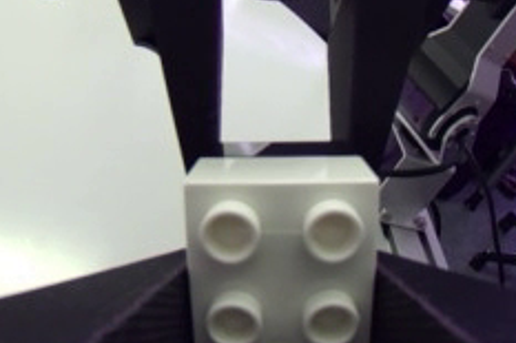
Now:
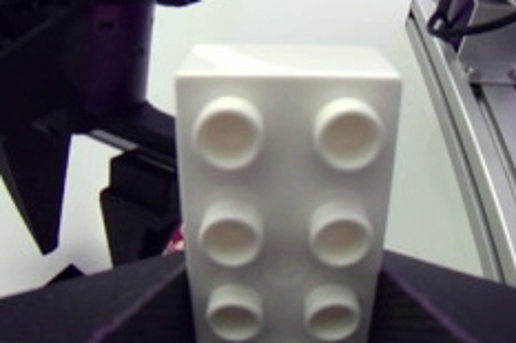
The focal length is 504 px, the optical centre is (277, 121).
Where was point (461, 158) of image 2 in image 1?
hidden
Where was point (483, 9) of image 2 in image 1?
[408, 161]
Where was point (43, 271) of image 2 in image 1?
out of view
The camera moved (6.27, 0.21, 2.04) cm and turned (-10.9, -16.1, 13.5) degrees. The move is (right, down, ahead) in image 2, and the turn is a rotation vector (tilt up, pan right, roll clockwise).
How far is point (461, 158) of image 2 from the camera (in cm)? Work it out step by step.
Same point in image 1: hidden, so can't triangulate
Depth: about 33.8 cm
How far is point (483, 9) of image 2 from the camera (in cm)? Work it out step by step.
Same point in image 1: (408, 161)
Lens distortion: too large to triangulate
Depth: about 33.5 cm
